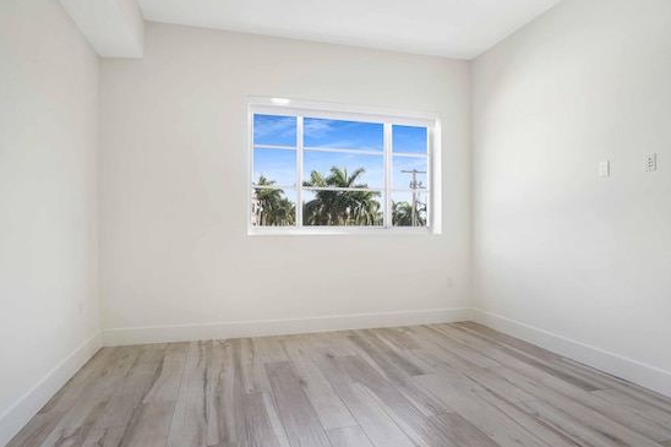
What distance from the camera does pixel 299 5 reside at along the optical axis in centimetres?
307

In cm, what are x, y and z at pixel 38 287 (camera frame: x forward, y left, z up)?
(219, 166, -36)

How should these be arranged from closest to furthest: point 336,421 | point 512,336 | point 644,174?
1. point 336,421
2. point 644,174
3. point 512,336

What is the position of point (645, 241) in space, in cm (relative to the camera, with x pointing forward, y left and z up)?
(253, -196, -11)

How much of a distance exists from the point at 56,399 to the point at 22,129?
153cm

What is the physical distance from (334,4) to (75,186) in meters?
2.35

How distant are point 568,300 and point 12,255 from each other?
3582 millimetres

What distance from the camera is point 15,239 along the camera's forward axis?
1950 millimetres

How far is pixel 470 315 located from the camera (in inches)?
164

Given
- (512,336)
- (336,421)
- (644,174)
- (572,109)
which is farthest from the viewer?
(512,336)

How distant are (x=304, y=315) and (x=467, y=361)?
147cm

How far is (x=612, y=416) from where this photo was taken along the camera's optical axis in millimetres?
2120

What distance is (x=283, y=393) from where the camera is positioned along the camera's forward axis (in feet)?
7.82

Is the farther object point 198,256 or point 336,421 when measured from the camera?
point 198,256

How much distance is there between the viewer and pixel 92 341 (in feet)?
9.89

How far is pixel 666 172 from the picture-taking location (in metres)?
2.40

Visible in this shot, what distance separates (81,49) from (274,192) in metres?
1.84

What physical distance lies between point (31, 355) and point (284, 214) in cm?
218

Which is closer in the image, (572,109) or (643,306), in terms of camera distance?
(643,306)

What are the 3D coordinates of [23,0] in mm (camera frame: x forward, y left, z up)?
(1982, 1595, 1141)

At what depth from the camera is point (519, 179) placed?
3538mm

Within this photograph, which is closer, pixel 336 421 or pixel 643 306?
pixel 336 421

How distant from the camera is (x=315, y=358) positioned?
300cm
